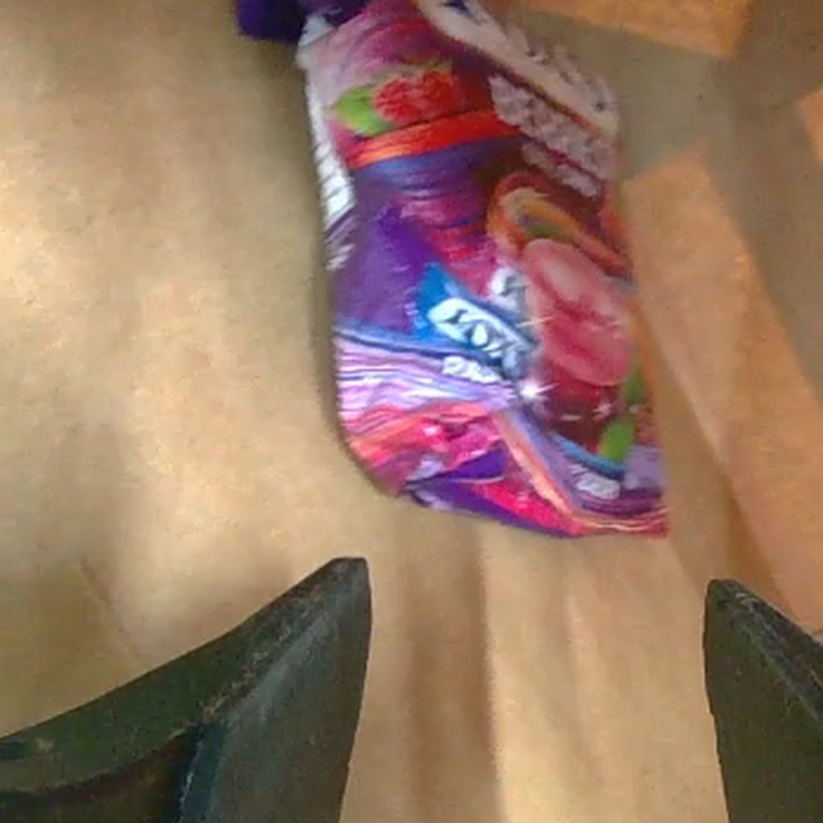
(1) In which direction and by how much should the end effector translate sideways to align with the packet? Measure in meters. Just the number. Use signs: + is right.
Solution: -0.022
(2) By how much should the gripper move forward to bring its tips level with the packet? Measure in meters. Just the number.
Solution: 0.065
